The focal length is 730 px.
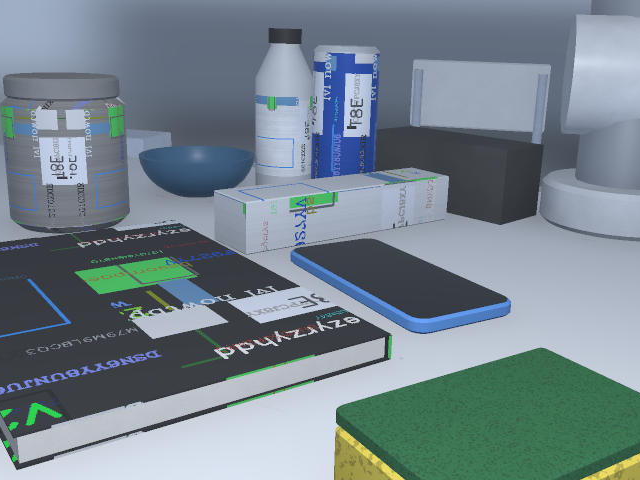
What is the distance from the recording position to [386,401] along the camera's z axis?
234 millimetres

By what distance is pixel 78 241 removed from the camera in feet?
1.52

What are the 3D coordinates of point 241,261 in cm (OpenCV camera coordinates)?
(-4.6, 1.3, 43.3)

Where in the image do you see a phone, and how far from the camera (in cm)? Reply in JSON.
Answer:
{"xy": [401, 285], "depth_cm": 41.3}

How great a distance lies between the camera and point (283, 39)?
655mm

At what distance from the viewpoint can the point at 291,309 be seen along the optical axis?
0.36 m

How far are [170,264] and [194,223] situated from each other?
0.14m

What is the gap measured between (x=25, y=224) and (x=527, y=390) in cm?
40.1

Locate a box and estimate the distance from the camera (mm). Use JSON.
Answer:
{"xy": [327, 208], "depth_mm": 520}

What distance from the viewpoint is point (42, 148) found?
0.51 meters

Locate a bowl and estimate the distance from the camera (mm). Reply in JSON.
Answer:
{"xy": [196, 175], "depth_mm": 618}

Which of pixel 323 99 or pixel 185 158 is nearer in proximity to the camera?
pixel 323 99

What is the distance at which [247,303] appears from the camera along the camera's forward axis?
36.7cm

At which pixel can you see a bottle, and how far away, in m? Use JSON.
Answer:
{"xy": [283, 111], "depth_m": 0.661}

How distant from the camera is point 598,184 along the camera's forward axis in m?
0.57

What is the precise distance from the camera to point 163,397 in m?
0.27

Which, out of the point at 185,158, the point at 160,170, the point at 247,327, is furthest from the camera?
the point at 185,158

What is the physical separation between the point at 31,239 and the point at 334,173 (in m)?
0.23

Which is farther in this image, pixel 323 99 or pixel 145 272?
pixel 323 99

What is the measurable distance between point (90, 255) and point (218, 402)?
0.600 ft

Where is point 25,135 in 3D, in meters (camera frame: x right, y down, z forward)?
(-0.202, -0.071, 0.506)
